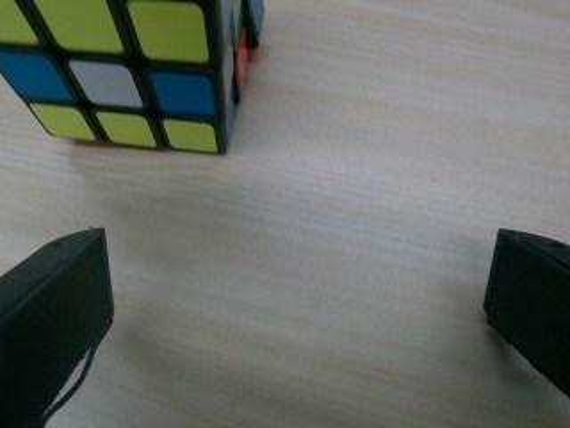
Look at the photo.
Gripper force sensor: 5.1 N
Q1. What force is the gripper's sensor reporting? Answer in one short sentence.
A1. The gripper force sensor reads 5.1 N.

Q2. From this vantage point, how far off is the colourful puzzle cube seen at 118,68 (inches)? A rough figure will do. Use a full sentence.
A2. From the viewpoint of this photo, the colourful puzzle cube seen at 118,68 is 3 in away.

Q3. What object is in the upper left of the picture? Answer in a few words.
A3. A Rubik's-style puzzle cube

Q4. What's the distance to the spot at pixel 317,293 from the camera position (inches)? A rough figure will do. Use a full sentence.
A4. The spot at pixel 317,293 has a depth from the camera of 4 in.

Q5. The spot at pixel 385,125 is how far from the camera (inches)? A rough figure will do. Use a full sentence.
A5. The estimated depth of the spot at pixel 385,125 from the camera is 5 in.

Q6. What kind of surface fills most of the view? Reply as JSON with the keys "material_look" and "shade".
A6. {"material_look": "wood grain", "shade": "light"}

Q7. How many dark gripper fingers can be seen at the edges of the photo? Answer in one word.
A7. Two

